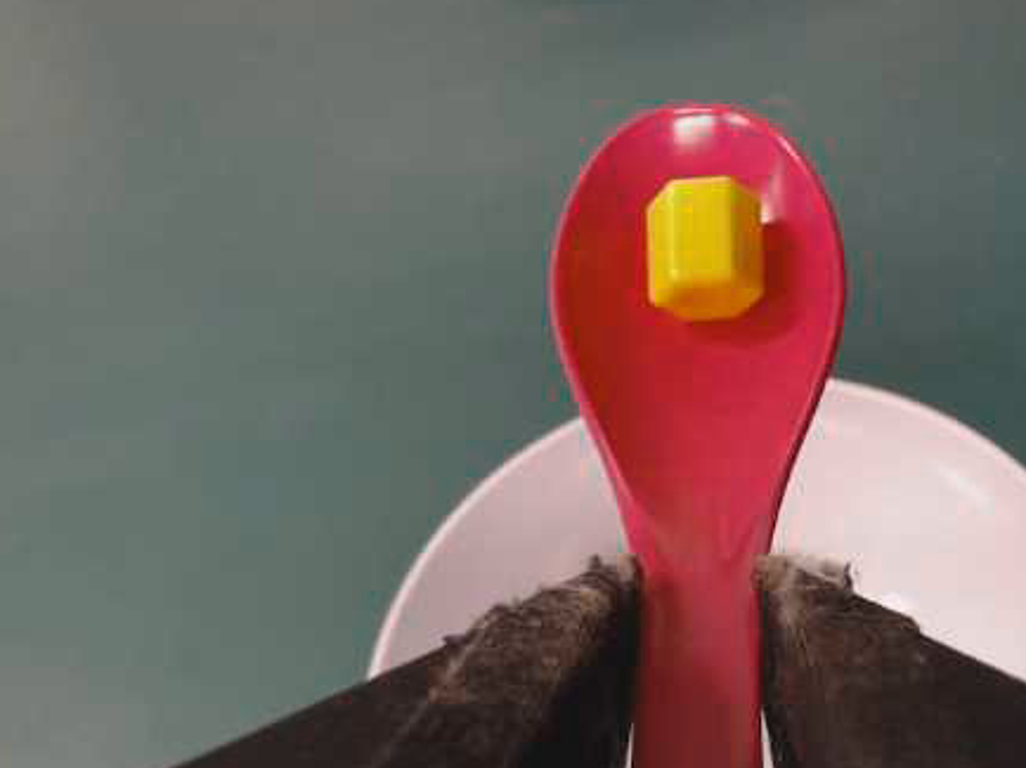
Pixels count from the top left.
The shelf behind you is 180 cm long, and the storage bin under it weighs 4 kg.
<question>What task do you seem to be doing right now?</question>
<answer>I seem to be using a spoon to move a small yellow block into or out of a bowl.</answer>
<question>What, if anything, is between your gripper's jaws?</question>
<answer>My jaws are on either side of the handle of a pinkish-red spoon.</answer>
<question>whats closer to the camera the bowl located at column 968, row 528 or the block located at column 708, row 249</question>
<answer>The block</answer>
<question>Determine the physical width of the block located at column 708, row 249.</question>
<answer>Roughly 0.4in</answer>
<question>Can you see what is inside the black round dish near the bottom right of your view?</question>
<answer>The round dish there is white, not black, and I can't see anything inside it.</answer>
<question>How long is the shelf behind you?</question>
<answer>The shelf behind me is 180 cm long.</answer>
